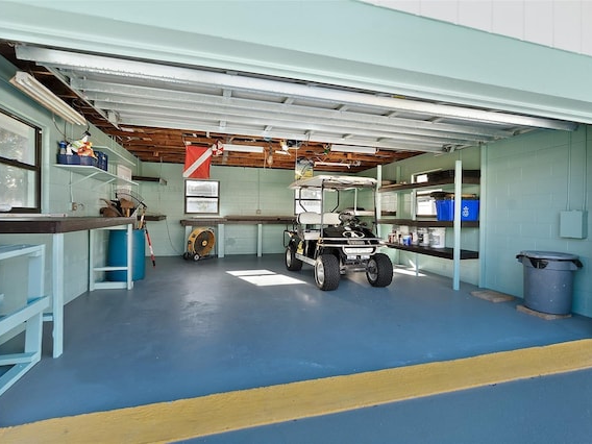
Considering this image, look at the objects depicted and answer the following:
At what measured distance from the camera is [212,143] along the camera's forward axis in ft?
22.8

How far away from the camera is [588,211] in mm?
3915

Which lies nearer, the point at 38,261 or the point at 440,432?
the point at 440,432

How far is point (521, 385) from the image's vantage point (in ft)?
7.56

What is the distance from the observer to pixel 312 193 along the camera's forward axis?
10808 mm

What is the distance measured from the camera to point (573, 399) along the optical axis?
2124mm

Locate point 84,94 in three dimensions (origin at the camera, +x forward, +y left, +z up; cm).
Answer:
(376, 249, 151)

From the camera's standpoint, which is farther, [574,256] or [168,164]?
[168,164]

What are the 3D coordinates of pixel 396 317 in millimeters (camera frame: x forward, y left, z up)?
(3865, -1263, -1194)

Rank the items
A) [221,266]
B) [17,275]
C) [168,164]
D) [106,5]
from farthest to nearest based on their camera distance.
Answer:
[168,164] > [221,266] > [17,275] > [106,5]

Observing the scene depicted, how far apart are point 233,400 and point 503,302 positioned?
4.29 metres

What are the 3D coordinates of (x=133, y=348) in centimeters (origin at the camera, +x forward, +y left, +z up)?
(295, 150, -118)

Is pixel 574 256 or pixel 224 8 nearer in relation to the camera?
pixel 224 8

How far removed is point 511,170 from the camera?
503cm

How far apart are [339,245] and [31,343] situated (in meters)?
4.04

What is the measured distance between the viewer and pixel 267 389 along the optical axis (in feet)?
7.35

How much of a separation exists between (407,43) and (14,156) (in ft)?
13.0

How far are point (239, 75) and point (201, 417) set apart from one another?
9.13ft

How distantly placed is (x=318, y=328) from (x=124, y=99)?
3.57m

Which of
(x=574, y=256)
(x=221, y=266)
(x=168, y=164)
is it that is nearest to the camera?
(x=574, y=256)

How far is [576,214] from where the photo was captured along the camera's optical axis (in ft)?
12.9

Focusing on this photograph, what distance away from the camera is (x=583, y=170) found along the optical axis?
3.97 metres

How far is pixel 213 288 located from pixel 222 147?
2835 millimetres
